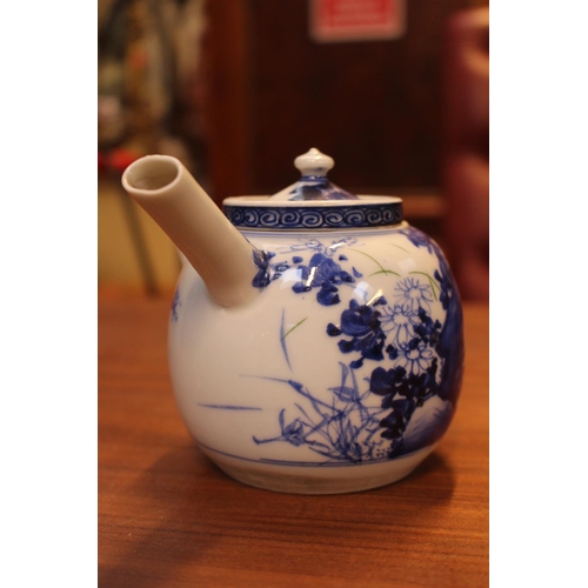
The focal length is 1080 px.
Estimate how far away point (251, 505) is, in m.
0.431
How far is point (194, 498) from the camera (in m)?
0.441
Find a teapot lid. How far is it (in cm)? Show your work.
Location: (312, 202)
Endpoints: (222, 205), (401, 202)
Span in pixels = sqrt((401 - 222)**2 + (205 - 202)**2) = 179 px
Physical span ~ 7.3 cm
Distance = focal length * physical span / span in pixels = 1080 * 7.3 / 179 = 44.0 cm
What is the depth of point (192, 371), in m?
0.435
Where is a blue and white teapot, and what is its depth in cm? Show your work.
Location: (306, 331)
Endpoints: (169, 156), (412, 469)
Span in pixels = sqrt((412 - 169)**2 + (469 - 156)**2) = 396 px
Physical span ~ 15.5 cm
Distance = focal length * physical span / span in pixels = 1080 * 15.5 / 396 = 42.3 cm
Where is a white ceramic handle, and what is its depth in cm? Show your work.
Location: (314, 162)
Endpoints: (294, 162), (334, 164)
Span in pixels = sqrt((334 - 294)**2 + (164 - 162)**2) = 40 px
Physical span ~ 1.7 cm
Distance = focal length * physical span / span in pixels = 1080 * 1.7 / 40 = 45.9 cm
